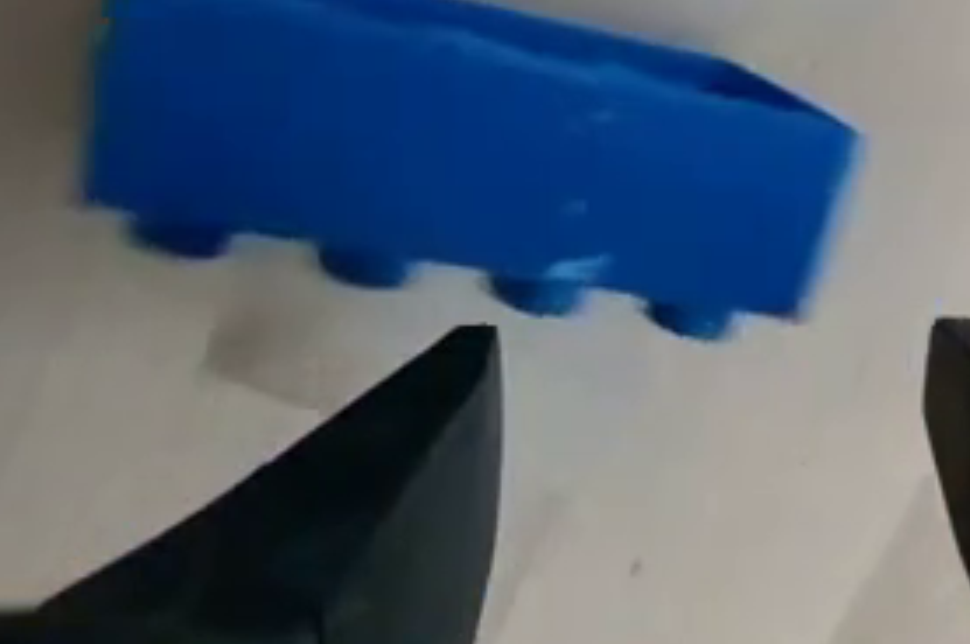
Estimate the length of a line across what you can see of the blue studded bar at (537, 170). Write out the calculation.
Actual span ≈ 6.2 cm
Endpoints: (91, 75), (827, 232)
Span in pixels = √((827 − 91)² + (232 − 75)²) = 753 px
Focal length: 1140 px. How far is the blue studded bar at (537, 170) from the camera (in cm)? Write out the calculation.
Depth = focal length × actual span ÷ span in pixels = 1140 × 6.2 ÷ 753 = 9.4 cm
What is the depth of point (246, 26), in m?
0.086
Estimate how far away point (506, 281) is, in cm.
10.0
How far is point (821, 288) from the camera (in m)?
0.143
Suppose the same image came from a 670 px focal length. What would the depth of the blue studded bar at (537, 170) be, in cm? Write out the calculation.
Depth = focal length × actual span ÷ span in pixels = 670 × 6.2 ÷ 753 = 5.5 cm
